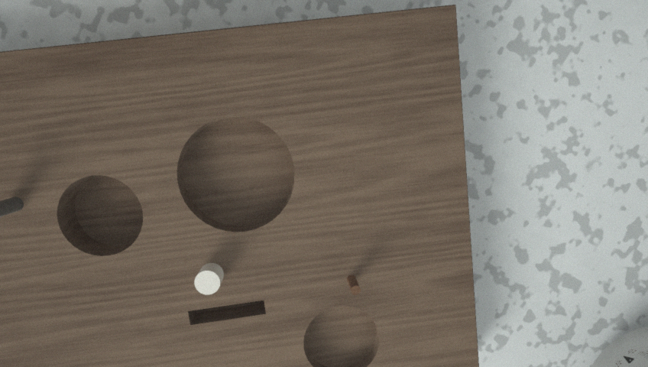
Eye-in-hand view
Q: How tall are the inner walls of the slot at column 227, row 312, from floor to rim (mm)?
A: 12 mm
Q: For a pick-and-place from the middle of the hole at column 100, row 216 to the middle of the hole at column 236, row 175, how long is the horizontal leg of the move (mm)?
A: 57 mm
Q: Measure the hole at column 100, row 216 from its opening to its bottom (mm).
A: 14 mm
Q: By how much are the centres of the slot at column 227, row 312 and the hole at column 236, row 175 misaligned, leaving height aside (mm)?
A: 59 mm
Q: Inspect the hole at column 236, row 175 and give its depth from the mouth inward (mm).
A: 10 mm
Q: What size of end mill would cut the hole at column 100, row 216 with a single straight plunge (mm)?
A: 33 mm
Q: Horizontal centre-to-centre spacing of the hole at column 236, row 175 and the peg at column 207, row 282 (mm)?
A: 43 mm
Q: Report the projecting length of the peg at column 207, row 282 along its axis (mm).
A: 9 mm
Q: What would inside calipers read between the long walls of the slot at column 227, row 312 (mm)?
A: 6 mm
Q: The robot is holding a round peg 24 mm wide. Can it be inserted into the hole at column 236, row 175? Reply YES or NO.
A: YES
